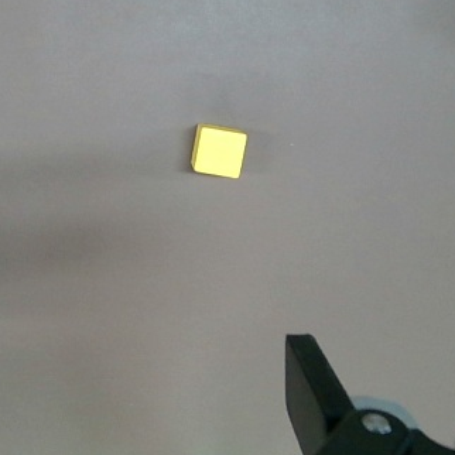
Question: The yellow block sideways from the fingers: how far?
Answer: Right 7.8 centimetres

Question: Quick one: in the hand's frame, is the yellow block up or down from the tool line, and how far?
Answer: Up 0.8 centimetres

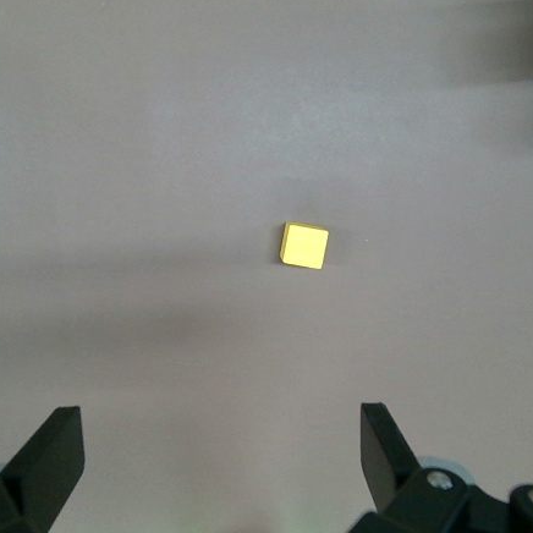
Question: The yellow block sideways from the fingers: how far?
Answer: Right 7.8 centimetres

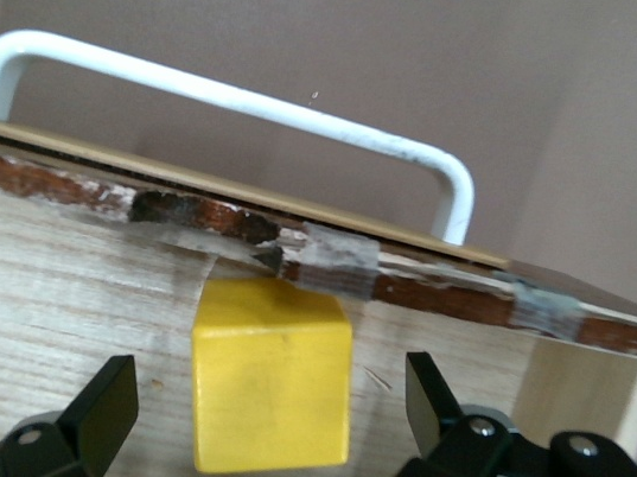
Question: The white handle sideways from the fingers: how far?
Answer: Left 7.5 centimetres

